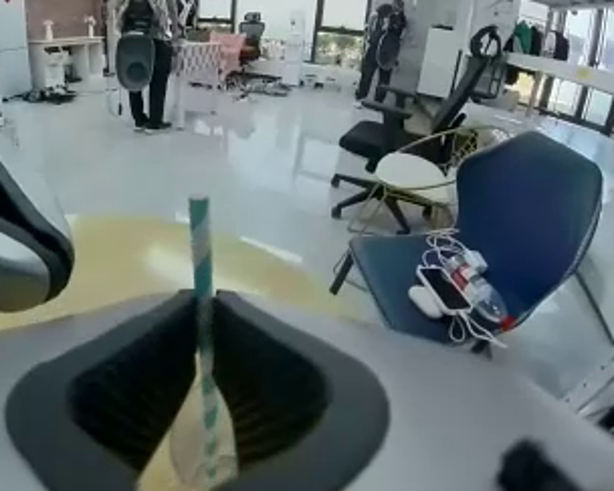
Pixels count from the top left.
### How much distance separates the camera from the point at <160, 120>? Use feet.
8.0

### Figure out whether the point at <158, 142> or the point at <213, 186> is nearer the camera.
point at <213, 186>

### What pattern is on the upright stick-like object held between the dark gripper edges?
Diagonal stripes

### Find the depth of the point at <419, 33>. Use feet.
13.5

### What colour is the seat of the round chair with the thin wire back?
White

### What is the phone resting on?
A chair

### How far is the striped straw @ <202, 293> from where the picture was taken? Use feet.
0.3

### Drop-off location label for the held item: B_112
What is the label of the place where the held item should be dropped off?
B_112

